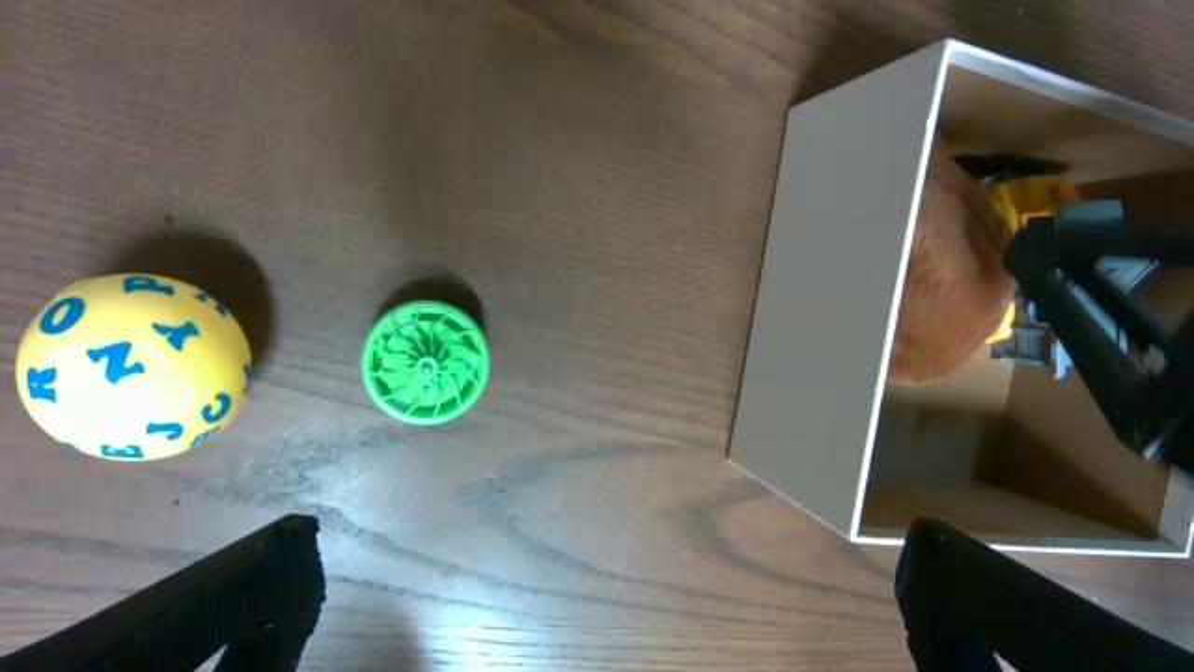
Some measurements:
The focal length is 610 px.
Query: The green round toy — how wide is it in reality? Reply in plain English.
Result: Looks like 2.0 inches.
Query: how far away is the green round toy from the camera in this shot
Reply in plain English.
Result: It's roughly 9.8 inches from the lens.
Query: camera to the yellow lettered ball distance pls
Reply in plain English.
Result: Around 7.4 inches.
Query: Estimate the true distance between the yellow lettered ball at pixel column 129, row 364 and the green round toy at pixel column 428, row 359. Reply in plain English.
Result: Best guess: 3.9 inches.
